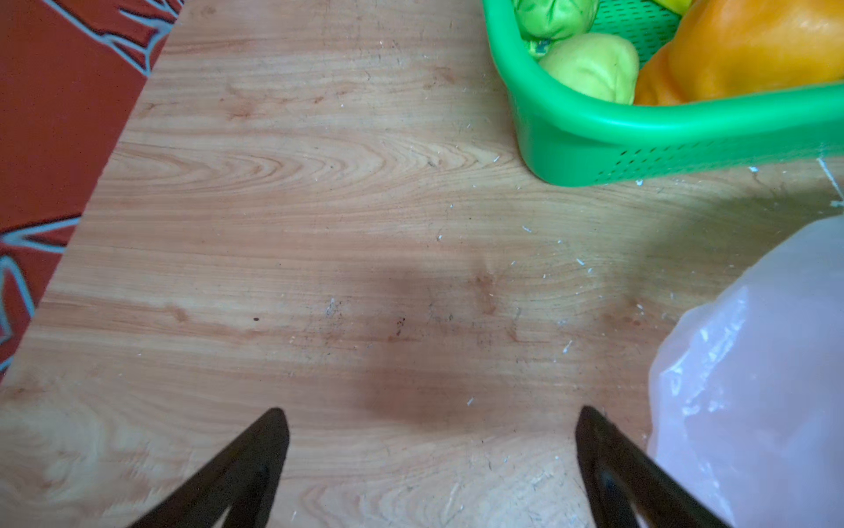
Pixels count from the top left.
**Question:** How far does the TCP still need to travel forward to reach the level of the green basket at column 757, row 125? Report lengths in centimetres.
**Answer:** The green basket at column 757, row 125: 6.1 cm.

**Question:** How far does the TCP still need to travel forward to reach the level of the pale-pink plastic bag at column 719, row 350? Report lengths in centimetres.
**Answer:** The pale-pink plastic bag at column 719, row 350: 3.0 cm.

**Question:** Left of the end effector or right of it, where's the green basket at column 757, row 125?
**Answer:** right

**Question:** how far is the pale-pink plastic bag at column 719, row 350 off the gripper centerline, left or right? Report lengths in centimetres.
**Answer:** It comes to 12.2 cm to the right.

